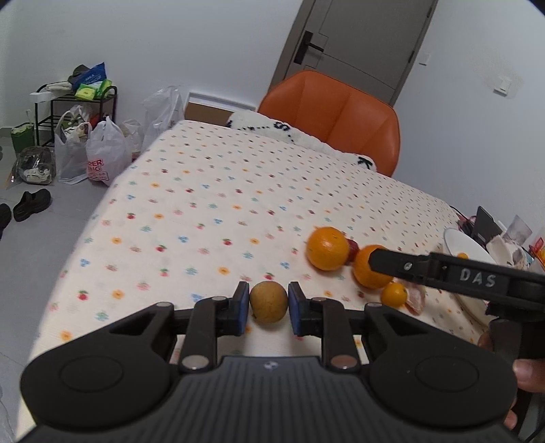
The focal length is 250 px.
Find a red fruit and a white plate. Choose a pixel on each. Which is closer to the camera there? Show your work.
Red fruit: at (354, 248), depth: about 23.9 cm
White plate: at (456, 242), depth: about 33.9 cm
Depths: 23.9 < 33.9
Answer: red fruit
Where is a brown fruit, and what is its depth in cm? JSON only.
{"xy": [267, 295], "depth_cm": 14.8}
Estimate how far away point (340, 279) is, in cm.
22.6
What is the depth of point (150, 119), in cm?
127.6
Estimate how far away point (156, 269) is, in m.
0.17
